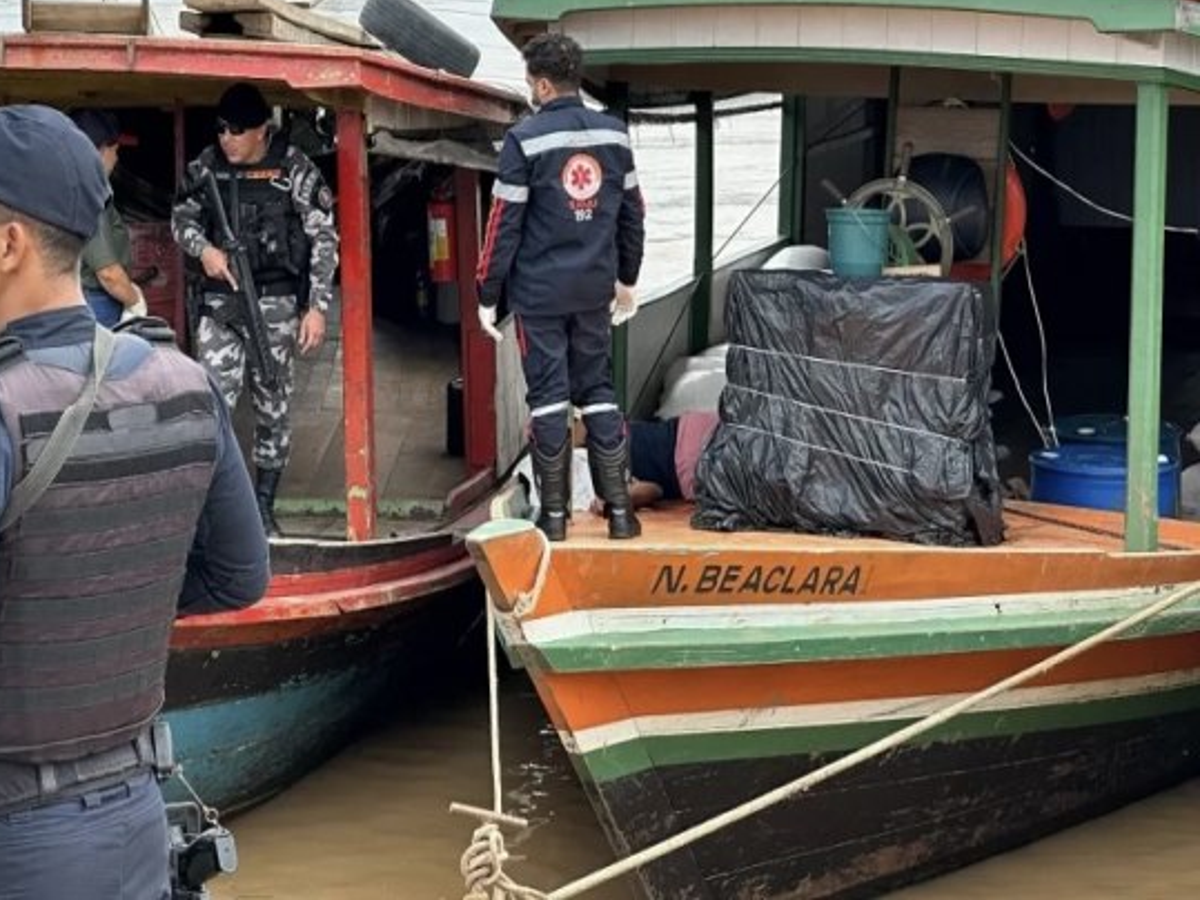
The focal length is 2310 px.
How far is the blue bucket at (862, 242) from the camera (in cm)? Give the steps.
Opposite edges: (857, 205), (857, 279)
Actual span ≈ 22.1 cm
Span in the image = 279 - 205 = 74 px
Distance from the camera = focal length * actual span / span in the image = 2310 * 22.1 / 74 = 689.9 cm
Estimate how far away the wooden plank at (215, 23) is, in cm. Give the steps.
Opposite edges: (178, 21), (243, 28)
Actual span ≈ 20.6 cm
Span in the image = sqrt((243 - 178)^2 + (28 - 21)^2) = 65 px
Distance from the camera = focal length * actual span / span in the image = 2310 * 20.6 / 65 = 732.1 cm
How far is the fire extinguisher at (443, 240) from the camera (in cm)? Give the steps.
Opposite edges: (440, 198), (443, 282)
Actual span ≈ 31.4 cm
Span in the image = sqrt((443 - 440)^2 + (282 - 198)^2) = 84 px
Distance from the camera = focal length * actual span / span in the image = 2310 * 31.4 / 84 = 863.5 cm
